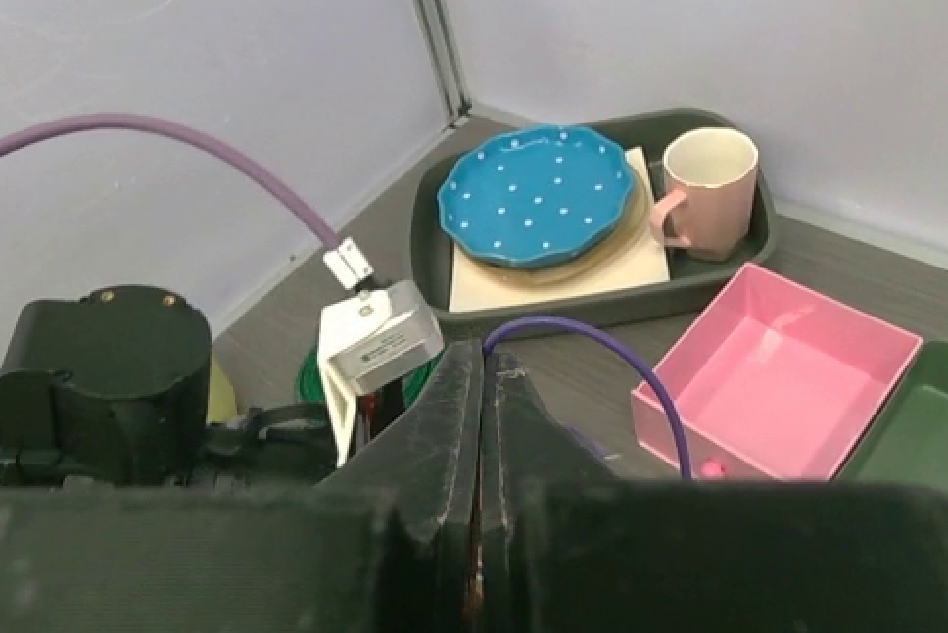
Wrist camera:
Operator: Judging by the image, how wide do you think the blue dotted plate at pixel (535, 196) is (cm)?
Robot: 19.3 centimetres.
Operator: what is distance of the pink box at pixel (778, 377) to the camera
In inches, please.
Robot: 25.6 inches.
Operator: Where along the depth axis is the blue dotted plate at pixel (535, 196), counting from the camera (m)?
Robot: 0.780 metres.
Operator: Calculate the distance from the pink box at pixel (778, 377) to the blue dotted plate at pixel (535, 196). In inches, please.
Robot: 11.4 inches.
